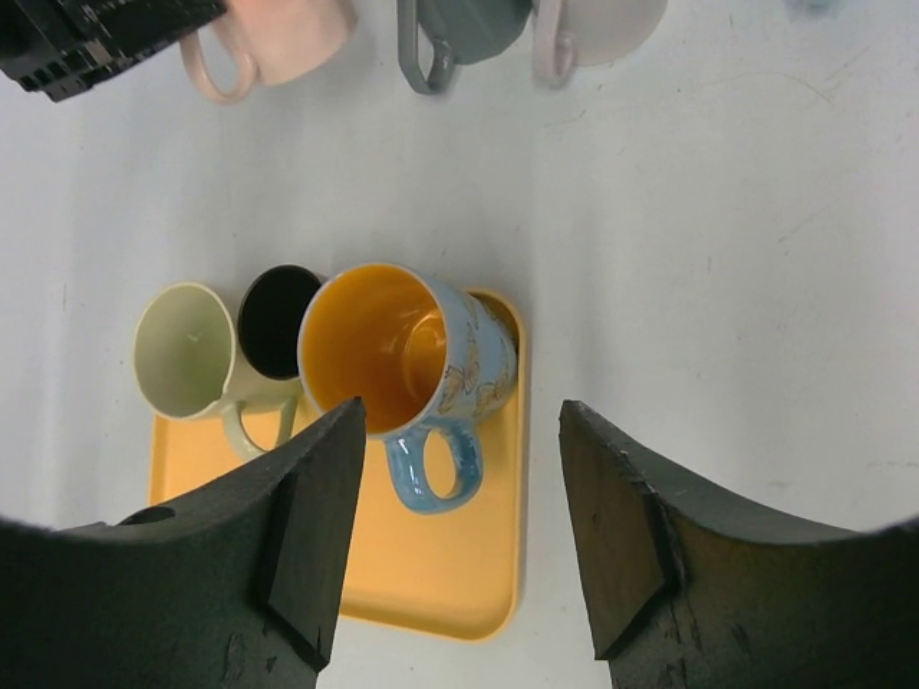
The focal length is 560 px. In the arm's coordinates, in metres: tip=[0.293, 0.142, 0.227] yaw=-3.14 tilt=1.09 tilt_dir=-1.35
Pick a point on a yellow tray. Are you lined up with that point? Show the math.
Yellow tray: pixel (438, 574)
Spot straight below the gripper: (599, 424)
Gap right in the image: about -0.108 m
Gap up in the image: about -0.097 m
Image right, in the arm's axes = (cos(yaw), sin(yaw)) = (cos(-3.14), sin(-3.14)) = (-1.000, -0.002)
Image up, in the arm's axes = (-sin(yaw), cos(yaw)) = (0.002, -1.000)
Move = gap right * image right + gap up * image up = -0.108 * (-1.000, -0.002) + (-0.097) * (0.002, -1.000) = (0.108, 0.097) m
New position = tip + move = (0.293, 0.142) + (0.108, 0.097) = (0.401, 0.239) m
Distance to move = sqrt(0.108^2 + 0.097^2) = 0.145 m
Lined up (within 0.02 m)? 0.145 >= 0.02, so no
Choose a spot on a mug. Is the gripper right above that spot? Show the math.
Mug: pixel (394, 338)
Spot straight below the gripper: (599, 424)
Gap right in the image: about -0.120 m
Gap up in the image: about 0.055 m
Image right, in the arm's axes = (cos(yaw), sin(yaw)) = (cos(-3.14), sin(-3.14)) = (-1.000, -0.002)
Image up, in the arm's axes = (-sin(yaw), cos(yaw)) = (0.002, -1.000)
Move = gap right * image right + gap up * image up = -0.120 * (-1.000, -0.002) + 0.055 * (0.002, -1.000) = (0.120, -0.055) m
New position = tip + move = (0.293, 0.142) + (0.120, -0.055) = (0.413, 0.087) m
Distance to move = sqrt(0.120^2 + (-0.055)^2) = 0.132 m
Lined up (within 0.02 m)? 0.132 >= 0.02, so no
